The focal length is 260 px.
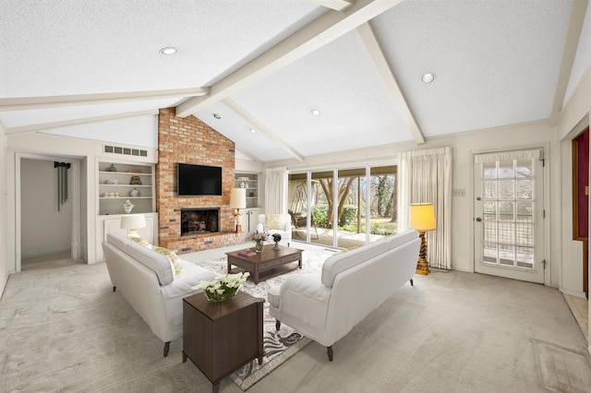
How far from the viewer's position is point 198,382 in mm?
1857

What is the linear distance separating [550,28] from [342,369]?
144 inches

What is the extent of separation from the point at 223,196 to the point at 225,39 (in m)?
4.66

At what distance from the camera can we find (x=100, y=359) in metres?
2.12

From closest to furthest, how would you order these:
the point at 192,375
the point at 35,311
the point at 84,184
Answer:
the point at 192,375 < the point at 35,311 < the point at 84,184

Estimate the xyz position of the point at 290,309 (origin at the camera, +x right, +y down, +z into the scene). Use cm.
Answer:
(-5, 101, 236)

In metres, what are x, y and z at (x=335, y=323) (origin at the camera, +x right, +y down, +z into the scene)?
(0.32, 1.01, 2.08)

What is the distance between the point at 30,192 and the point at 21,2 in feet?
18.6

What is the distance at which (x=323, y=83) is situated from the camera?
4062 mm

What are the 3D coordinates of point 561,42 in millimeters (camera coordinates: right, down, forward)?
(2693, -1554, 2658)

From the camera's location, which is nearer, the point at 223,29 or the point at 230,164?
the point at 223,29

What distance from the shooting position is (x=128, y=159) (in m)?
5.59

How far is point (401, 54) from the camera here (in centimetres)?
321

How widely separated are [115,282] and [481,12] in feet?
16.2

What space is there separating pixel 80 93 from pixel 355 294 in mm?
3970

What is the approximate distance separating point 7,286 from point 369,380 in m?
5.03

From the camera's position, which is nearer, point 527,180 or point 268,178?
point 527,180

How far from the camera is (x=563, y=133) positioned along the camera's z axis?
3.44 metres

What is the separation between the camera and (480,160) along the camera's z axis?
436cm

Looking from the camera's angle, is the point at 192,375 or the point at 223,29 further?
the point at 223,29

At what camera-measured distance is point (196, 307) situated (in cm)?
189

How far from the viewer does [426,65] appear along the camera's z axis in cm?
329

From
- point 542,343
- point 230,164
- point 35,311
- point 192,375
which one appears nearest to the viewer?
point 192,375
